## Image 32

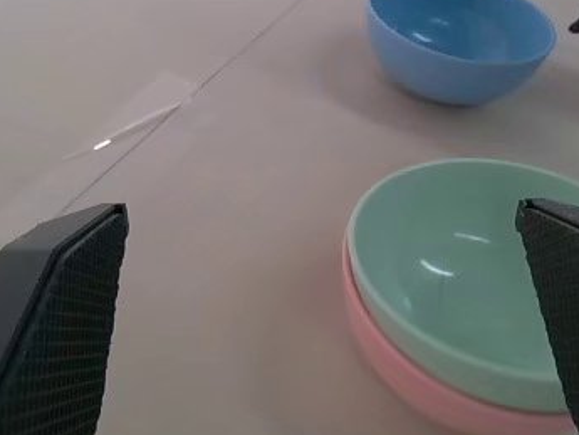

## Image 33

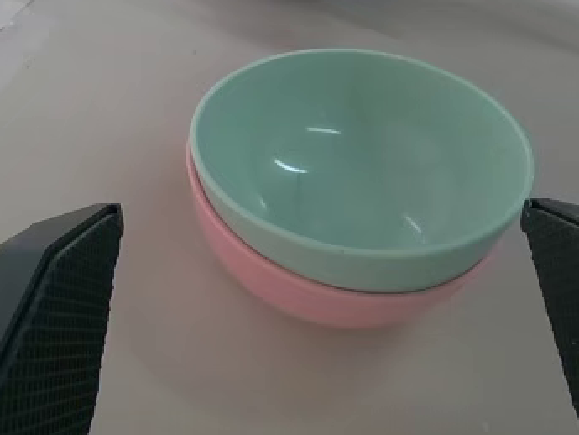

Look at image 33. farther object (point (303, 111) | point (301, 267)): Point (303, 111)
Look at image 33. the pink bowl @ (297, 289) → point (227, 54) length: 0.202 m
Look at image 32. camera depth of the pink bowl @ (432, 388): 0.254 m
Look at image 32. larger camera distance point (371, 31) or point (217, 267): Point (371, 31)
